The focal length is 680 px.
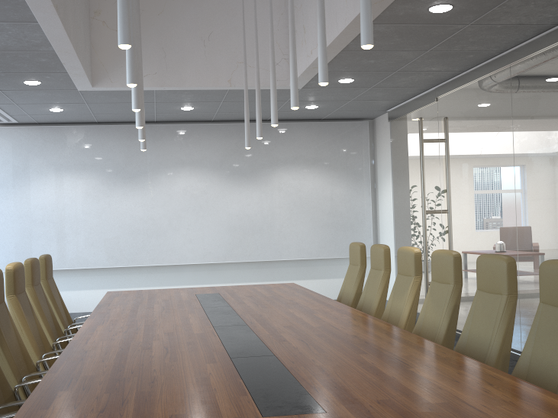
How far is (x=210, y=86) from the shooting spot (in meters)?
8.96

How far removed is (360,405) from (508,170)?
566 centimetres

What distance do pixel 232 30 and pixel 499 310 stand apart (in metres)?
5.84

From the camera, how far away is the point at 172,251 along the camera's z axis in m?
11.8

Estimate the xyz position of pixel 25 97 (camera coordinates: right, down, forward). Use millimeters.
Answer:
(-3488, -1539, 9178)

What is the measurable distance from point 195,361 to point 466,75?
625 centimetres

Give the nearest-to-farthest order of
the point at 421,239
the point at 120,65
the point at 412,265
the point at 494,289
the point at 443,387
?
the point at 443,387 → the point at 494,289 → the point at 412,265 → the point at 120,65 → the point at 421,239

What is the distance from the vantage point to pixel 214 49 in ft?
29.5

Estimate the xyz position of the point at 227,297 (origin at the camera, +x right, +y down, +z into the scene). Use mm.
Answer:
(-549, 930, 7118)

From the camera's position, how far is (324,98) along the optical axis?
1022cm

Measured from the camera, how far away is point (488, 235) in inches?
329

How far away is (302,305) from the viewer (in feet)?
20.5

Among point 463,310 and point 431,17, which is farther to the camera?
point 463,310

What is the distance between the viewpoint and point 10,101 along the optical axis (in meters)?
9.41

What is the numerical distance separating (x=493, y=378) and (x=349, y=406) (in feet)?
2.77

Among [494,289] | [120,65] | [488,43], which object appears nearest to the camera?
[494,289]

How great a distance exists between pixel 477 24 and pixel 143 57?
14.1ft

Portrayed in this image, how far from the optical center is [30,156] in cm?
1138

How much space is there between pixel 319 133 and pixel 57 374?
9.20m

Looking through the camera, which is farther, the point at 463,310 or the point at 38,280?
the point at 463,310

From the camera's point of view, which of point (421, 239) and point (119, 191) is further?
point (119, 191)

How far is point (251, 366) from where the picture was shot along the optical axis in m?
3.66

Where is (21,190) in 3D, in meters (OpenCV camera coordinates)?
(-4.38, -0.32, 11.34)
